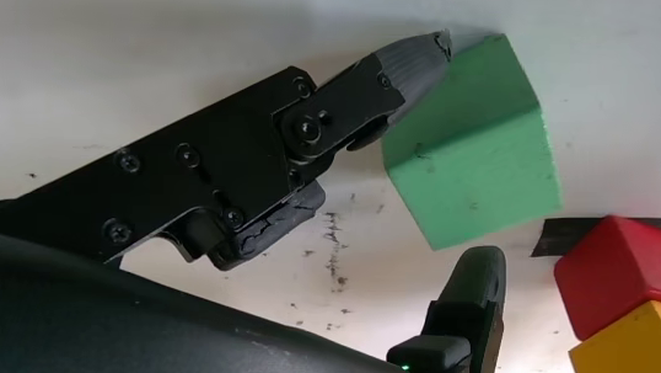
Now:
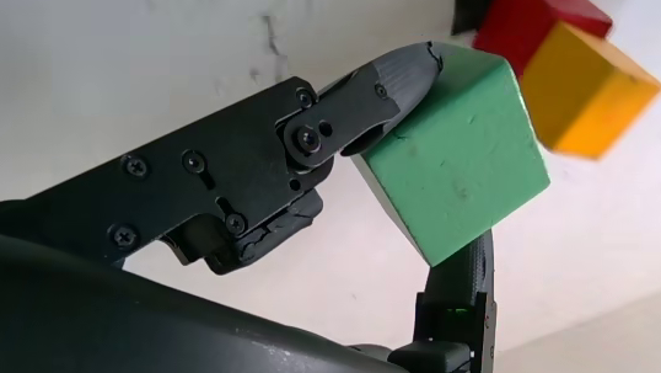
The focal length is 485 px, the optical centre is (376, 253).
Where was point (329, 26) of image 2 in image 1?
[399, 230]
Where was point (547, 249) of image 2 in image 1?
out of view
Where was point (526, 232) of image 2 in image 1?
out of view
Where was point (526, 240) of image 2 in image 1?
out of view
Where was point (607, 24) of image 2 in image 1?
out of view
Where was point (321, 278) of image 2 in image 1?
out of view
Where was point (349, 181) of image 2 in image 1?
hidden
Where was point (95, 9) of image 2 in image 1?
hidden
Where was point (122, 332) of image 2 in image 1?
on the gripper
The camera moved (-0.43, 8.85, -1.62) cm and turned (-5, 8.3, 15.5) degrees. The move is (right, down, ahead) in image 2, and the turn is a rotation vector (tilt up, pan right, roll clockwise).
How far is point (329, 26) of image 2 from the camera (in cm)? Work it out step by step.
In image 1: (399, 230)
Lens distortion: small
Without the rotation = (399, 230) rotated by (5, -8.3, -15.5) degrees = (316, 192)
Shift in y = 192 - 26 = 166 px
Pixels from centre = 192 - 253 = -61 px
Depth = (focal length * move down - pixels from centre * move ahead) / shift = (485 * 8.85 - (-61) * (-1.62)) / 166 = (4292.25 - 98.82) / 166 = 4193.43 / 166 = 25.3 cm
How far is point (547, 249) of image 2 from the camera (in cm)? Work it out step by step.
In image 1: out of view, so can't triangulate
Depth by eye: about 54.3 cm
